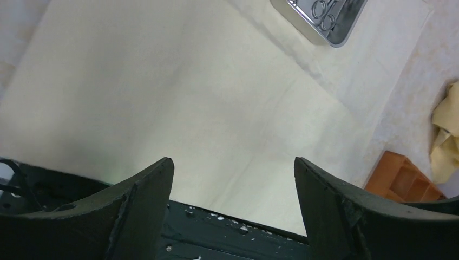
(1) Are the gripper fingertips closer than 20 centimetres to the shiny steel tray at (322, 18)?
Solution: No
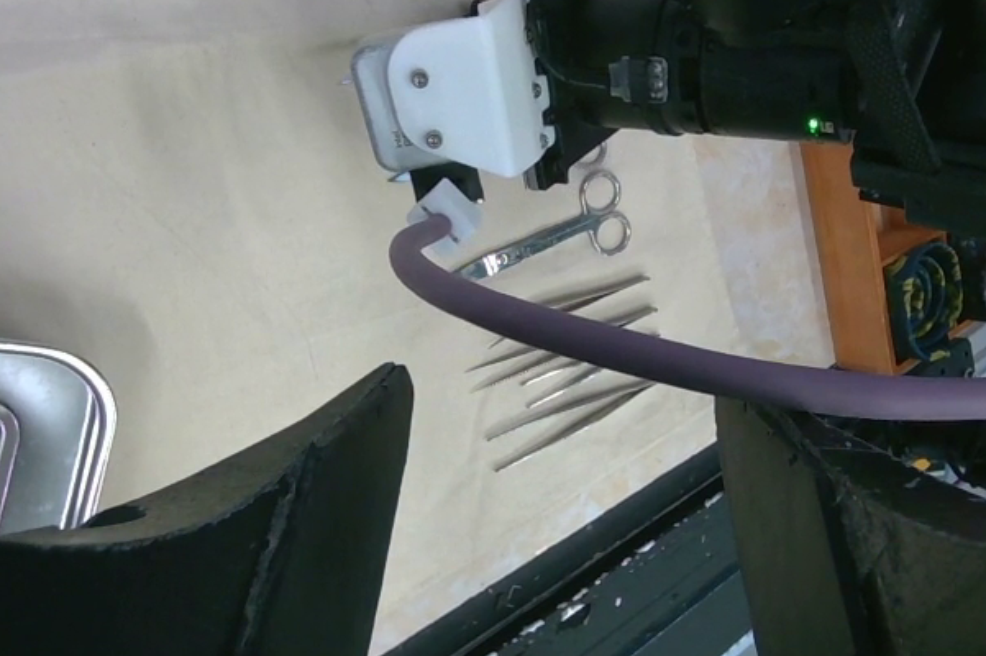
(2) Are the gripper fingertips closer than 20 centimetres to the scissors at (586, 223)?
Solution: No
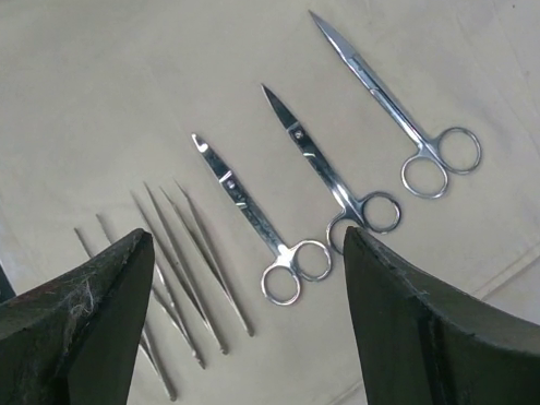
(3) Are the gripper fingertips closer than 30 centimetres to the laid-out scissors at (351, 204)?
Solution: Yes
